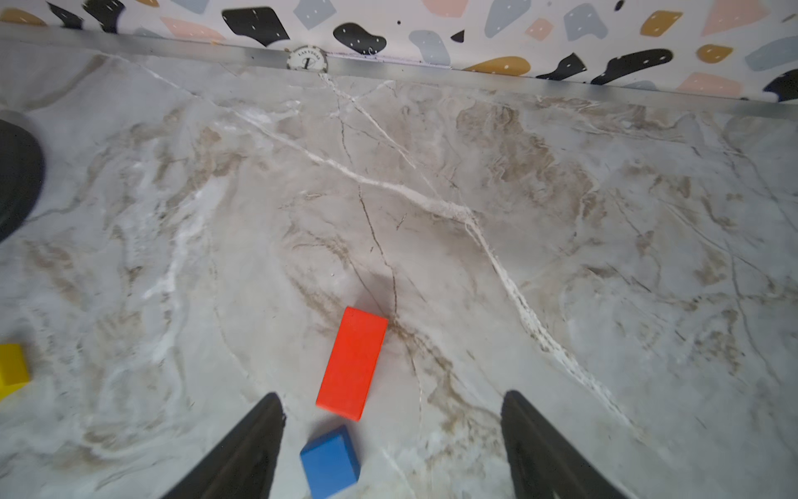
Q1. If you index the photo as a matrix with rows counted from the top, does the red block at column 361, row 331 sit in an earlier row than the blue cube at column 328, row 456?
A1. Yes.

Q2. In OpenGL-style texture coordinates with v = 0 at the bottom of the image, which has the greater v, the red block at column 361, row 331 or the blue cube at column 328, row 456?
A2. The red block.

